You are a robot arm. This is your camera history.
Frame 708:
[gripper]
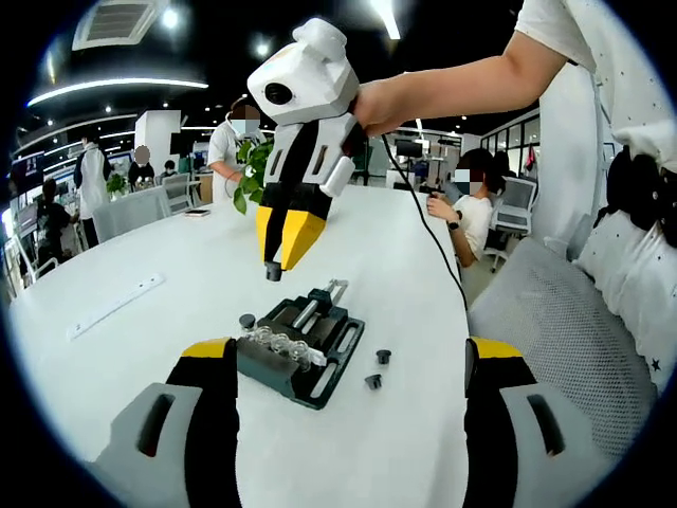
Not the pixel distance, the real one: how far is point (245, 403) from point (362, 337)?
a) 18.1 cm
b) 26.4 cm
a) 18.1 cm
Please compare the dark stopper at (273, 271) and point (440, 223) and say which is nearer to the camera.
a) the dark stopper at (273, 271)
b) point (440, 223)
a) the dark stopper at (273, 271)
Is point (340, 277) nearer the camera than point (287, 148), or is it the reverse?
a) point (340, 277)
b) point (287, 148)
b) point (287, 148)
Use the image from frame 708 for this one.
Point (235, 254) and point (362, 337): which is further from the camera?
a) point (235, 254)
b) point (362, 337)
a) point (235, 254)
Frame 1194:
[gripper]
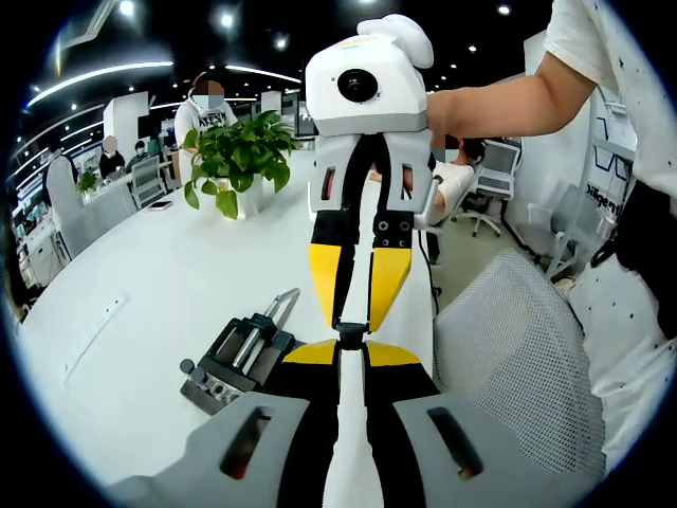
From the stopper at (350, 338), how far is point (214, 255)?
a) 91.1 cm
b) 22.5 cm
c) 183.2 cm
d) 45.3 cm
d) 45.3 cm
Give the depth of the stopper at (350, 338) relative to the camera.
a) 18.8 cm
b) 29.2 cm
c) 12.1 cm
c) 12.1 cm
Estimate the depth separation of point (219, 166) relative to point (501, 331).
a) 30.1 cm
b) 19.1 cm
a) 30.1 cm
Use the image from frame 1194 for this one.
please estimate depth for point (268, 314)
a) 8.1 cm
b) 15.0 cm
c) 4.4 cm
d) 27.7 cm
d) 27.7 cm
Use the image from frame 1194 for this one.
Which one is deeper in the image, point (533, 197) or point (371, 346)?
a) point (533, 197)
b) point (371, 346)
a) point (533, 197)
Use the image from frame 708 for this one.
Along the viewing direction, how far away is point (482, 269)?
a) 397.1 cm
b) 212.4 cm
b) 212.4 cm
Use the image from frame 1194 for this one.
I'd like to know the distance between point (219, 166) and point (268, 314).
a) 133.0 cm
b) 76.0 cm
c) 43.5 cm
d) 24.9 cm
c) 43.5 cm
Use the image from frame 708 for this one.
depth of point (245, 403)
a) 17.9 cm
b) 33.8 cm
a) 17.9 cm
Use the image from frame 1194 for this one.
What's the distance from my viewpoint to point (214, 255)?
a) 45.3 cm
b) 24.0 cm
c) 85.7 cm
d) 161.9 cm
a) 45.3 cm
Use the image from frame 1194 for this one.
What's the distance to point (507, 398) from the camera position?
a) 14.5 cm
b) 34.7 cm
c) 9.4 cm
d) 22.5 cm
a) 14.5 cm
